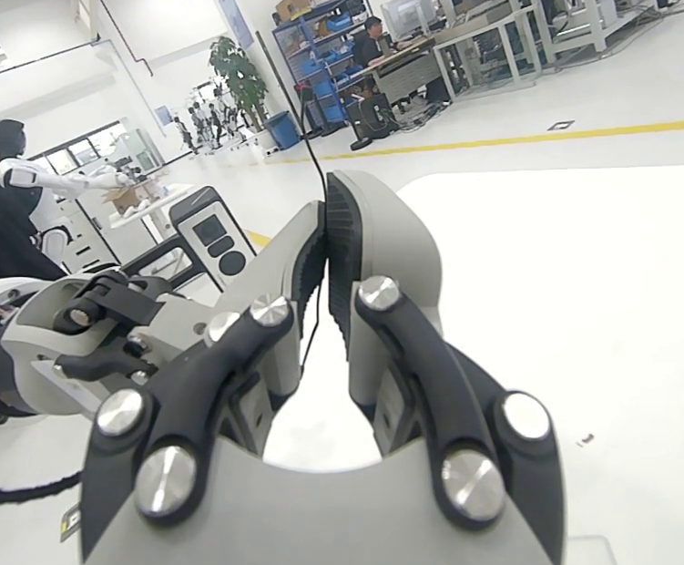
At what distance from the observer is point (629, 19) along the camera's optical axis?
3.007m

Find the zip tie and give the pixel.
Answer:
[311,156]

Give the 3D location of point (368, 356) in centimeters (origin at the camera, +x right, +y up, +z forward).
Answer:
(0.5, -1.4, 9.0)

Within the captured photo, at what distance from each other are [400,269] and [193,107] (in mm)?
6500

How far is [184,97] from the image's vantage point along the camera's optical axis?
226.62 inches

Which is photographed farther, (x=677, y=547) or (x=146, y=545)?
(x=677, y=547)

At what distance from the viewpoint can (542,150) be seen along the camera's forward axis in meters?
2.234

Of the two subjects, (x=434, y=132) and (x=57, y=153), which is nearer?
(x=434, y=132)

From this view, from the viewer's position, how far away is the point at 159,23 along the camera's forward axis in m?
5.442

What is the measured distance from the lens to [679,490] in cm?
25.5

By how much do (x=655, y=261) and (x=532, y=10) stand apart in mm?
3594

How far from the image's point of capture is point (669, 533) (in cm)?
24.5

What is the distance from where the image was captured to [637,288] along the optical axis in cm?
36.7

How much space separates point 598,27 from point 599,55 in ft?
0.733

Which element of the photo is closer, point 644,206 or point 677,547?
point 677,547

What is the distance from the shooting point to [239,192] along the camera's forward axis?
14.167 ft

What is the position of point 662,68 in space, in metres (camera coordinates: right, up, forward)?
(2.018, 1.352, 2.400)

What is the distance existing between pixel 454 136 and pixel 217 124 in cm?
370.0
